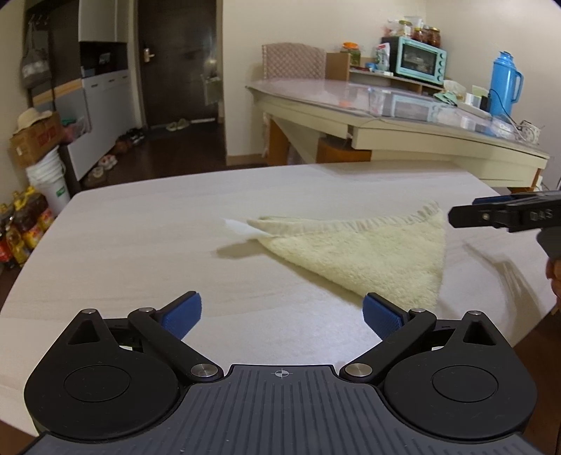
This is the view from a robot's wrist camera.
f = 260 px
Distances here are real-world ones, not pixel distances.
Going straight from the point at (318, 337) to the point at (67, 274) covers 26.4 centimetres.
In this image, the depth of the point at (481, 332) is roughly 6.7 centimetres.
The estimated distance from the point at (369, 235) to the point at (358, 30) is 189.4 centimetres.
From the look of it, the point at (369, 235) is 26.0 centimetres from the camera.
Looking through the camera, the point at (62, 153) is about 137.0 centimetres away.
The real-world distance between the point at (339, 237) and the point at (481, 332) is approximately 19.5 centimetres.
